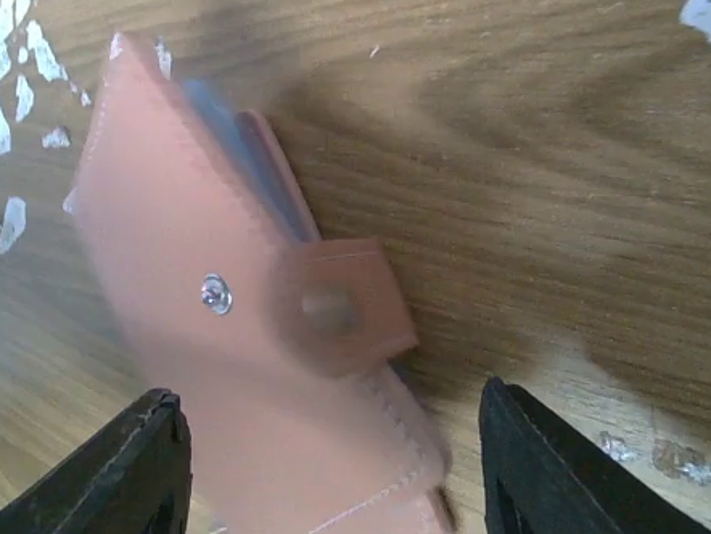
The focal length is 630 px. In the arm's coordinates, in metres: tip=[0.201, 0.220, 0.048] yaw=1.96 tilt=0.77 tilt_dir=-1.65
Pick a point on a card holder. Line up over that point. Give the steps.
Card holder: pixel (320, 460)
Where the gripper would land: (461, 351)
Gap right in the picture ≈ -0.016 m
Gap up in the picture ≈ -0.018 m
Picture right, in the arm's axes = (cos(yaw), sin(yaw)) = (cos(1.96), sin(1.96)) = (-0.379, 0.925)
Picture up, in the arm's axes = (-sin(yaw), cos(yaw)) = (-0.925, -0.379)
Move = gap right * picture right + gap up * picture up = -0.016 * (-0.379, 0.925) + (-0.018) * (-0.925, -0.379) = (0.023, -0.008) m
Goal = tip + move = (0.201, 0.220) + (0.023, -0.008) = (0.224, 0.212) m
Distance to move = sqrt(0.023^2 + (-0.008)^2) = 0.024 m
Lined up before the move (within 0.02 m)? 0.024 >= 0.02, so no
